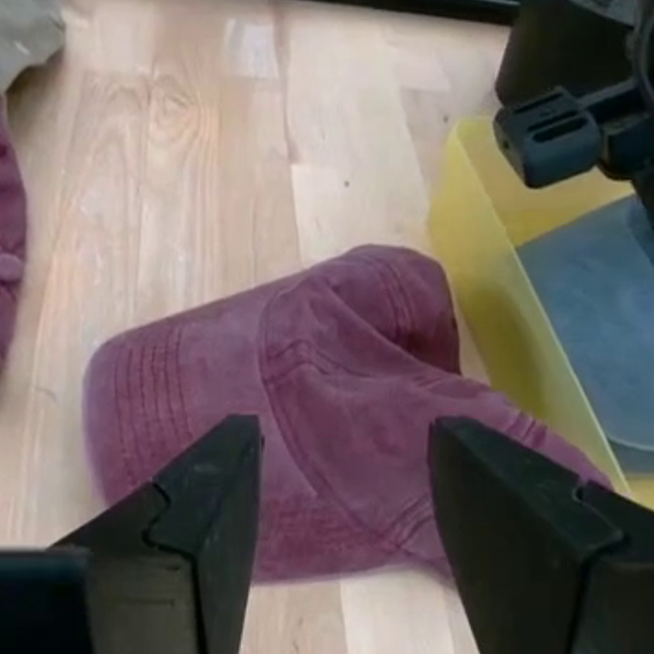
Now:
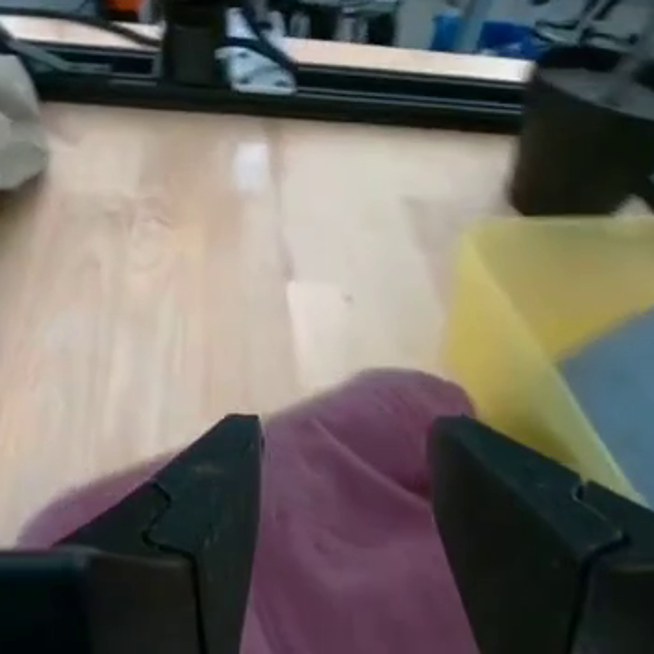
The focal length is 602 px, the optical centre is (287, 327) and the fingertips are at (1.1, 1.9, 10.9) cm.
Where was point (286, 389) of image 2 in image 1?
[292, 260]
